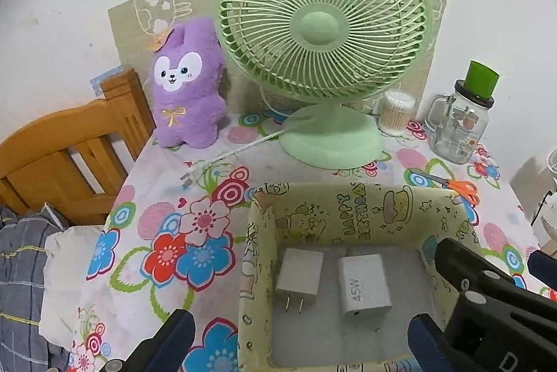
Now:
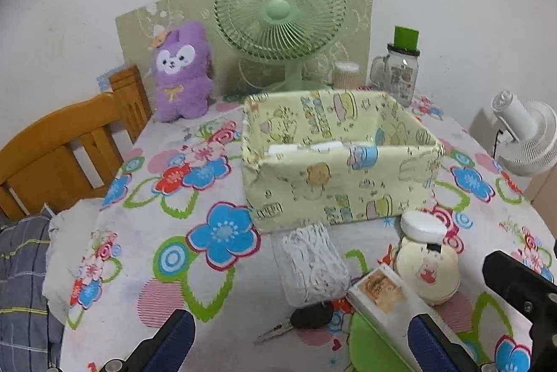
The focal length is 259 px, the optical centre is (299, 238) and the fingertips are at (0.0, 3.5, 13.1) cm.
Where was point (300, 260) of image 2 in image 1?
out of view
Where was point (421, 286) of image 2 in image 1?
out of view
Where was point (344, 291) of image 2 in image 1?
out of view
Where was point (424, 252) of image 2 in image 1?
out of view
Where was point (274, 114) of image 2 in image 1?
[296, 210]
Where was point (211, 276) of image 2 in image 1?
out of view
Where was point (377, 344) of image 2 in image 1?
out of view
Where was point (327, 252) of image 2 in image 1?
out of view
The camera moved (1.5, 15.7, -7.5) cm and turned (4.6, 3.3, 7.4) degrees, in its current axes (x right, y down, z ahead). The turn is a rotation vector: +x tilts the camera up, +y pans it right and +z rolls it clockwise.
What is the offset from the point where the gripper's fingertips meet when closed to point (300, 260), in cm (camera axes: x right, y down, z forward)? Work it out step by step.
Same point in image 1: out of view, so can't triangulate
Estimated depth: about 23.2 cm
Right of the camera = (x - centre x) * depth / focal length = (300 - 299) * 23.2 / 259 = 0.1 cm
Down from the camera = (y - centre y) * depth / focal length = (260 - 238) * 23.2 / 259 = 2.0 cm
Offset = (right, down, depth) - fingertips = (0.1, 2.0, 23.2) - (0.0, 3.5, 13.1) = (0.1, -1.5, 10.1) cm
Between the fingers? no
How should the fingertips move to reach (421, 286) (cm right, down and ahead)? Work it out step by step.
Same point in image 1: out of view, so can't triangulate
Estimated depth: about 22.4 cm
Right of the camera: about 11.6 cm
Down from the camera: about 4.6 cm
Offset = (right, down, depth) - fingertips = (11.6, 4.6, 22.4) - (0.0, 3.5, 13.1) = (11.6, 1.1, 9.3) cm
Between the fingers? no
